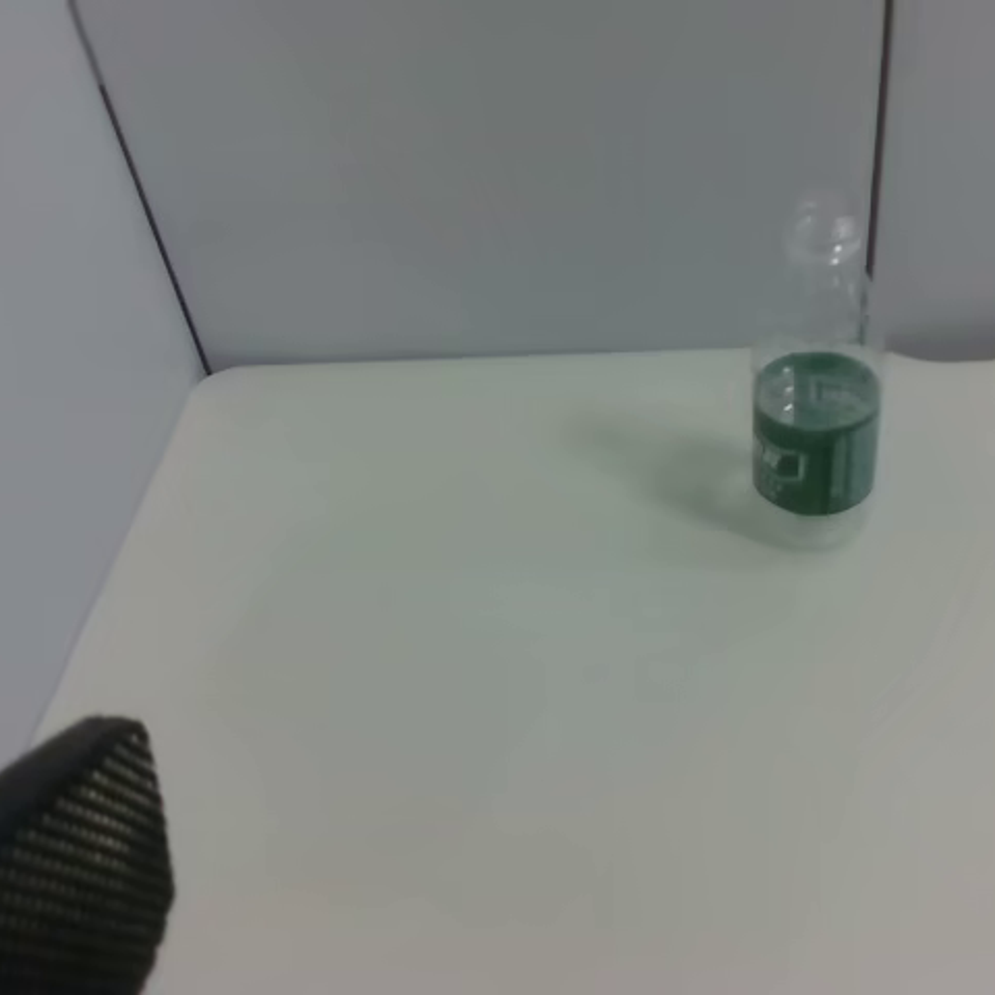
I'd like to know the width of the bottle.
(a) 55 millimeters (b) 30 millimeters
(a)

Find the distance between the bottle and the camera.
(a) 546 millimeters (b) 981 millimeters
(a)

